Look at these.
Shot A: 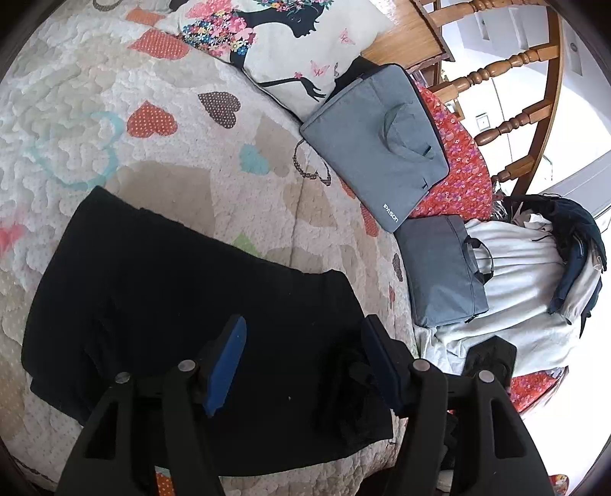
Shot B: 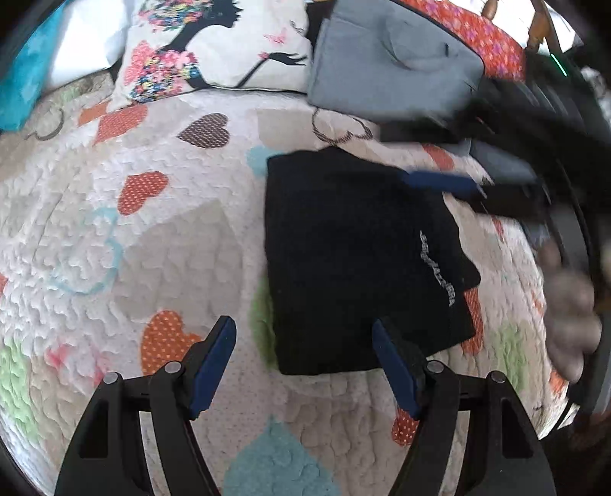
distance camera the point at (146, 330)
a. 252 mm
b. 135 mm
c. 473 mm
b
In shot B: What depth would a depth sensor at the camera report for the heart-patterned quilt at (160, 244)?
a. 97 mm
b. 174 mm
b
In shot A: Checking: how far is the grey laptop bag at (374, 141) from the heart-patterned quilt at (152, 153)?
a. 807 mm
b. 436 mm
b
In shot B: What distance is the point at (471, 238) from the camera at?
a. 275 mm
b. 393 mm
a
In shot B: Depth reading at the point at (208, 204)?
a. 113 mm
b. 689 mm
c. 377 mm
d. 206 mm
d
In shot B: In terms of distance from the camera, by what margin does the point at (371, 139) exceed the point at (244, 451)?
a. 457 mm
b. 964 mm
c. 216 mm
c
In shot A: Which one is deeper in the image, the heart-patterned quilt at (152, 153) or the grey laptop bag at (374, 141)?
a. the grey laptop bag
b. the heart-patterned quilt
a
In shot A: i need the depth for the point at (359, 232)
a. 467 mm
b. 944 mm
a
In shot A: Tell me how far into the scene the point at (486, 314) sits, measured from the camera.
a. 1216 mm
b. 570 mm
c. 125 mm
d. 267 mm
b
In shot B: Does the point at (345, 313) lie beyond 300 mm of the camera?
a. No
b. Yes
a
